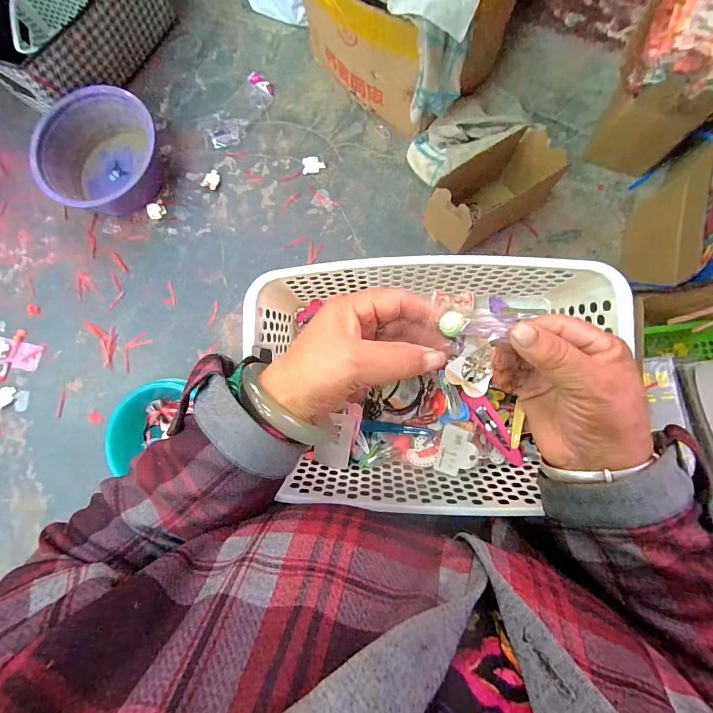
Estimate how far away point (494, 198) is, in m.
0.683
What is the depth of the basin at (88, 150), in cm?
84.9
